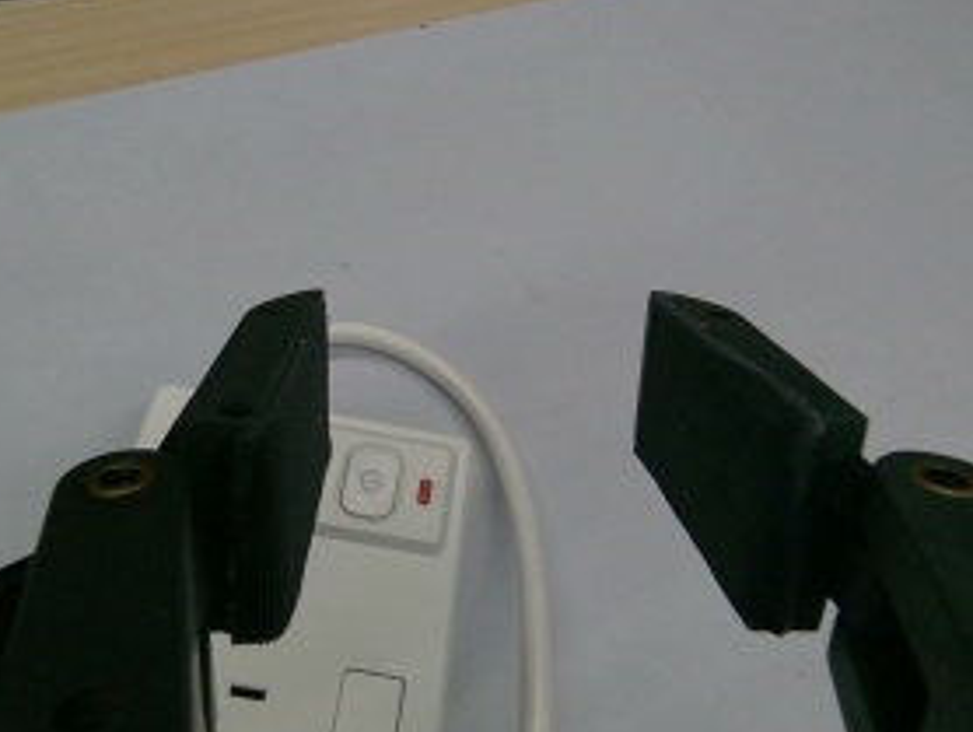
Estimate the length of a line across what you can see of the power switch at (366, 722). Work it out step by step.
Physical span ≈ 1.3 cm
Opposite edges: (338, 717), (397, 728)
Span in pixels = √((397 - 338)² + (728 - 717)²) = 60 px
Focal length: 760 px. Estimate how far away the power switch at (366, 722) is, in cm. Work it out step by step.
Distance from the camera = focal length × physical span / span in pixels = 760 × 1.3 / 60 = 16.5 cm
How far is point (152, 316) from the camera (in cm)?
23.9
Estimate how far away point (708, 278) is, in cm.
26.9
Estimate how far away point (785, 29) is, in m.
0.35
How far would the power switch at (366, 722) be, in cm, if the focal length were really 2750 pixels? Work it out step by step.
Distance from the camera = focal length × physical span / span in pixels = 2750 × 1.3 / 60 = 59.6 cm
